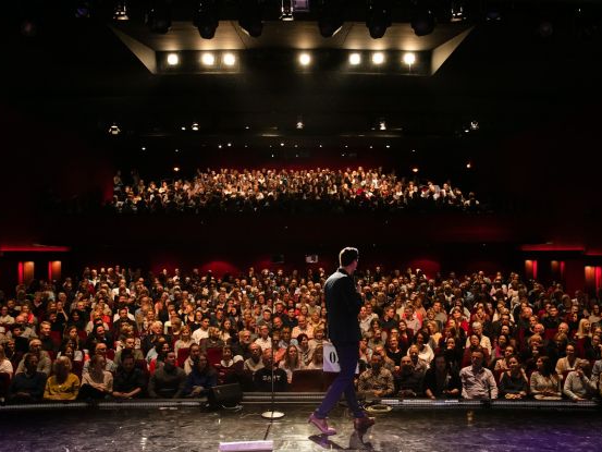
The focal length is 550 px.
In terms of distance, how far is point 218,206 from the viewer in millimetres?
16021

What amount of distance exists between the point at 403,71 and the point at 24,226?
34.8ft

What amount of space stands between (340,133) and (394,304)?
875 cm

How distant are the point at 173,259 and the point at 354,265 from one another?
14.0 m

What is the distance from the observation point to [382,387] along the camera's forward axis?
6308 mm

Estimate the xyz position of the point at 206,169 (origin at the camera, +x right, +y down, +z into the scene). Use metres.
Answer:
(-4.10, -2.45, 23.53)

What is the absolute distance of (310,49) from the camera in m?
12.1

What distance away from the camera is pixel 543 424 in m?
4.47

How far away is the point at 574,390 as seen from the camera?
5.93 m

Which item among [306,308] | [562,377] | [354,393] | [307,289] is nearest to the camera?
[354,393]

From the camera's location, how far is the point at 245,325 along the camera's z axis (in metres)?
8.68

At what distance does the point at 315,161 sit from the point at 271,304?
1374 centimetres

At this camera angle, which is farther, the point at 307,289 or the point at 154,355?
the point at 307,289

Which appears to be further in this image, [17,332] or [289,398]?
[17,332]

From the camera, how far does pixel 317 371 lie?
630 cm

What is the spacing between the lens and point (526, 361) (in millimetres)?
6907

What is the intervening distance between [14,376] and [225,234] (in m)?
10.2

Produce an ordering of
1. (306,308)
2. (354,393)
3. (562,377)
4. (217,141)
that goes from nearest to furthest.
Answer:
1. (354,393)
2. (562,377)
3. (306,308)
4. (217,141)

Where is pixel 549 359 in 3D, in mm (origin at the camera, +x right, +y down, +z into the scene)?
(2879, 1553, 6360)

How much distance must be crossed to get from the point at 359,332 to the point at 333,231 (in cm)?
1191

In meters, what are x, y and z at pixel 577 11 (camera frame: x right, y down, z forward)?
(4.00, -3.10, 7.93)

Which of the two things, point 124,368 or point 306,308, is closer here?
point 124,368

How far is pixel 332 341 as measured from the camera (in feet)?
13.7
